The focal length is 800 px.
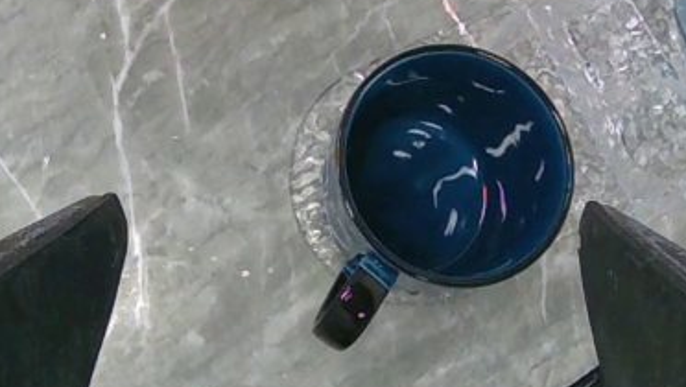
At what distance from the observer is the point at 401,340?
1.188 ft

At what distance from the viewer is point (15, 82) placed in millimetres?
355

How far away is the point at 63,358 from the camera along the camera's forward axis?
12.7 centimetres

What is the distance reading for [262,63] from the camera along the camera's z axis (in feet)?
1.224

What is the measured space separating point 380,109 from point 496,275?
87 mm

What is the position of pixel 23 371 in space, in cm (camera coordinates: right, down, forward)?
(-4.4, 2.4, 11.3)

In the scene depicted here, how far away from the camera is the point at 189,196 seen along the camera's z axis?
358 millimetres

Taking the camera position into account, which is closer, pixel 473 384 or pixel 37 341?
pixel 37 341

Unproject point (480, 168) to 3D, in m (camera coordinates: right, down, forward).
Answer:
(0.062, -0.011, 0.356)

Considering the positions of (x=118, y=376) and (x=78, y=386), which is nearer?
(x=78, y=386)

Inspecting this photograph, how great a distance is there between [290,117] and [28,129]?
115 millimetres

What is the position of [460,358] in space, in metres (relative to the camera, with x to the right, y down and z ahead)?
(0.053, 0.074, 0.365)

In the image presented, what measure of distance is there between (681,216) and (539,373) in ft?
0.356

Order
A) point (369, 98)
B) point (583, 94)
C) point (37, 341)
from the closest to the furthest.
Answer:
point (37, 341), point (369, 98), point (583, 94)

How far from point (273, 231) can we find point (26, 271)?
0.817 feet

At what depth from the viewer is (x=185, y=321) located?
35.0 centimetres

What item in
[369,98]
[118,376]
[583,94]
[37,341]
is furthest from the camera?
[583,94]

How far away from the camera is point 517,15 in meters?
0.396

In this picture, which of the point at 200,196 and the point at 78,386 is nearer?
the point at 78,386

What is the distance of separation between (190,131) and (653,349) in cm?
28.1

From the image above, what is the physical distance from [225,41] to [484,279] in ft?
0.564

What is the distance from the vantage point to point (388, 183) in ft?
1.179

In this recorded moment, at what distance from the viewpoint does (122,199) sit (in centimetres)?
35.4
